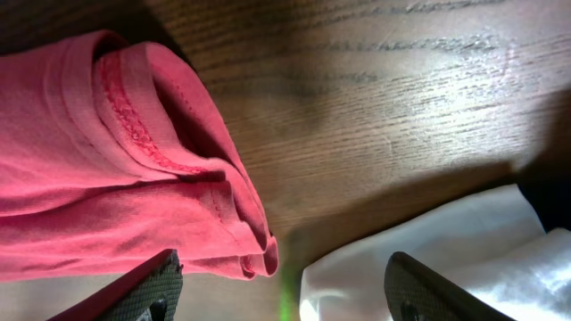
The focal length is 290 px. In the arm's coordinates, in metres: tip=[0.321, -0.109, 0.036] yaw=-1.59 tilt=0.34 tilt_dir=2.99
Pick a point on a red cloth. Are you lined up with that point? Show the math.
Red cloth: pixel (126, 184)
Where the gripper would land: (287, 166)
Offset right in the image ≈ -0.061 m
Offset up in the image ≈ 0.008 m, ignoring height (the point only appears below the landing spot because of the viewpoint)
Image right, in the arm's axes = (cos(yaw), sin(yaw)) = (cos(-1.59), sin(-1.59)) = (-0.019, -1.000)
Image up, in the arm's axes = (-sin(yaw), cos(yaw)) = (1.000, -0.019)
Move = offset right · image right + offset up · image up = -0.061 · (-0.019, -1.000) + 0.008 · (1.000, -0.019) = (0.009, 0.061) m
Goal = tip + move = (0.321, -0.109) + (0.009, 0.061) = (0.330, -0.048) m
Length of the move = √(0.009² + 0.061²) = 0.062 m
Lined up (within 0.02 m)? 0.062 ≥ 0.02, so no
